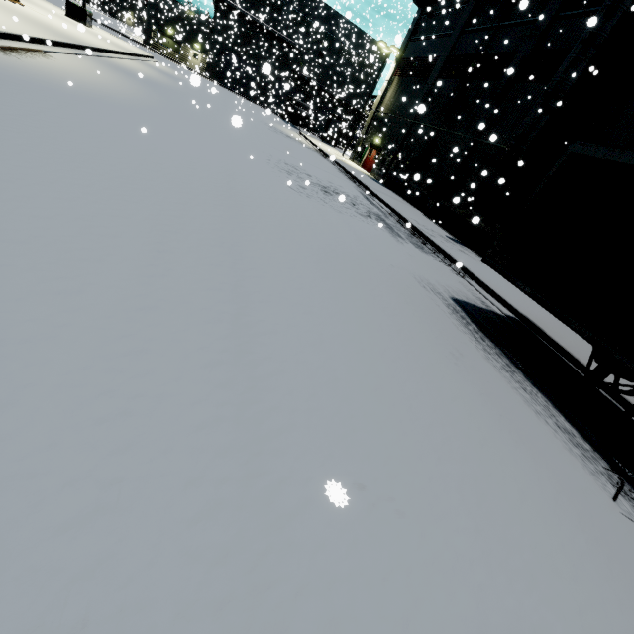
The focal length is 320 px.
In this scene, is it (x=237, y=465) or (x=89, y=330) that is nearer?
(x=237, y=465)

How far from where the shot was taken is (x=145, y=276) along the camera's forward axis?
139 inches

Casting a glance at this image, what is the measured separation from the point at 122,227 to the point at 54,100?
5936 millimetres

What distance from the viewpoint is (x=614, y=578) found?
9.73ft

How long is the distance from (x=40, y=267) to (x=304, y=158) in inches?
755

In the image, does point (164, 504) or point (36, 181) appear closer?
point (164, 504)

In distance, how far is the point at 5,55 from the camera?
8.45 metres

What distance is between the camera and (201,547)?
1.80 meters

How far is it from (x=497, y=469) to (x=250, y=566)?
115 inches

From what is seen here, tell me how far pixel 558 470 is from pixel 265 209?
712 centimetres

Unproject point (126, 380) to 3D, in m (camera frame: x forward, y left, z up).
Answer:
(2.42, 1.46, -0.49)

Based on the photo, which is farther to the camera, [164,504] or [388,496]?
[388,496]

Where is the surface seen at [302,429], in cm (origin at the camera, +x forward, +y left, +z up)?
(278, 13, -98)

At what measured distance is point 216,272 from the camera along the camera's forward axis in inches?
167

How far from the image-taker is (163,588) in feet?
5.25

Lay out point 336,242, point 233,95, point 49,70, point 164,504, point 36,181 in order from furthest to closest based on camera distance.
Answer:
point 233,95
point 49,70
point 336,242
point 36,181
point 164,504

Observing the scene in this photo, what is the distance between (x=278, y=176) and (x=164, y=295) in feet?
30.6

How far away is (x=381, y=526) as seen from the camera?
2.38 m

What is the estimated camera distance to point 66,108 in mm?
7133

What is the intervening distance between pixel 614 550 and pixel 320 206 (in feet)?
32.2

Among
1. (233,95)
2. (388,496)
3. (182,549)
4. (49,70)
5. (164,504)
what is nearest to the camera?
(182,549)

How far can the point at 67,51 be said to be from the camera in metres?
12.9

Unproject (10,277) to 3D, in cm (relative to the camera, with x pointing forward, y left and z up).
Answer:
(272, 263, 34)
